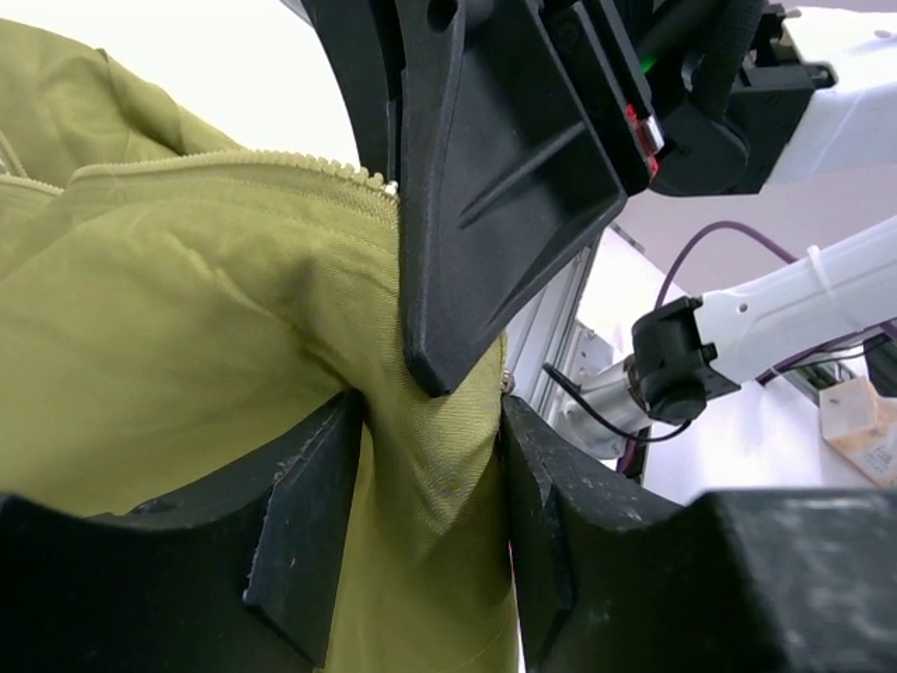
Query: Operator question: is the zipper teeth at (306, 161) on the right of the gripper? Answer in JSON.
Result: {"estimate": false}
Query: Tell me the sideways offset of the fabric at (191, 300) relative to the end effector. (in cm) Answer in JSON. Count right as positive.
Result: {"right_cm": -5.5}
